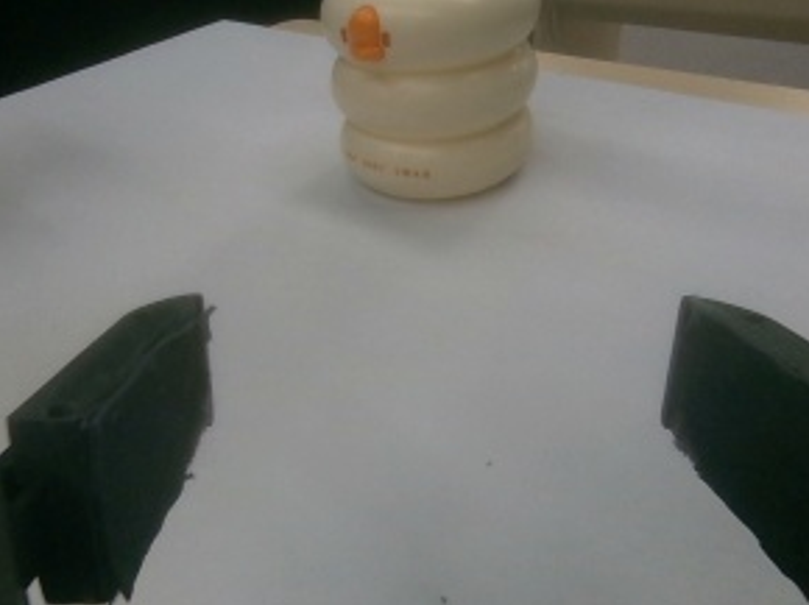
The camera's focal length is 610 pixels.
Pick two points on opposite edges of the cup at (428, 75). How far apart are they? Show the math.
True size: about 9.6 cm
Endpoints: (333, 75), (534, 75)
Size in pixels = 534 - 333 = 201 px
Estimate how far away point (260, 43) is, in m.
0.55
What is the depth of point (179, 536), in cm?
17.6
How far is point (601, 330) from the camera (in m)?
0.23
